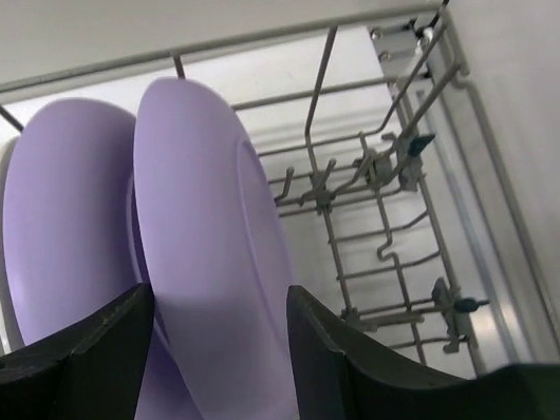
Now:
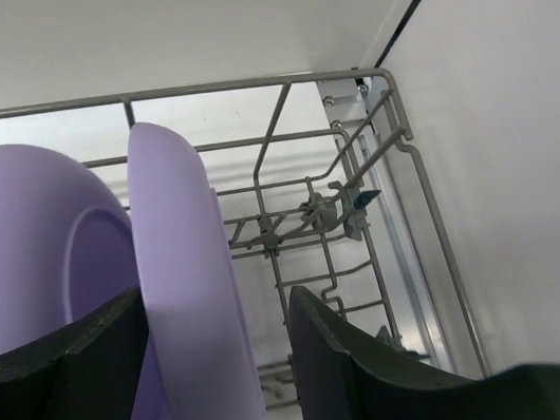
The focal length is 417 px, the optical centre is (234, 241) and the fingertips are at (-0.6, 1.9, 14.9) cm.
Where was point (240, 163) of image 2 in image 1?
[291, 123]
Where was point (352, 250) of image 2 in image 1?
[408, 204]
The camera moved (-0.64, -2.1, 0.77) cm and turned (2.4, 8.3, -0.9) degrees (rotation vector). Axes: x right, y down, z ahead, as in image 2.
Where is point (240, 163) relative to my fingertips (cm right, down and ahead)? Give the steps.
Same point in image 1: (291, 123)
Lens distortion: small
Without the rotation = (291, 123) rotated by (-2.4, -8.3, 0.9) degrees = (232, 143)
Parallax in y = 143 - 163 = -20 px
Pixels from centre = 143 - 241 = -98 px
Depth = (focal length * move down - pixels from centre * move ahead) / parallax = (417 * (-2.1) - (-98) * 0.77) / (-20) = (-875.7 - (-75.46)) / (-20) = -800.24 / (-20) = 40.0 cm
Right of the camera = (x - centre x) * depth / focal length = (240 - 234) * 40.0 / 417 = 0.6 cm
Down from the camera = (y - centre y) * depth / focal length = (163 - 241) * 40.0 / 417 = -7.5 cm
Offset = (right, down, depth) - fingertips = (0.6, -7.5, 40.0) - (-0.6, 1.9, 14.9) = (1.2, -9.4, 25.1) cm
Would the fingertips close on that exact spot? no
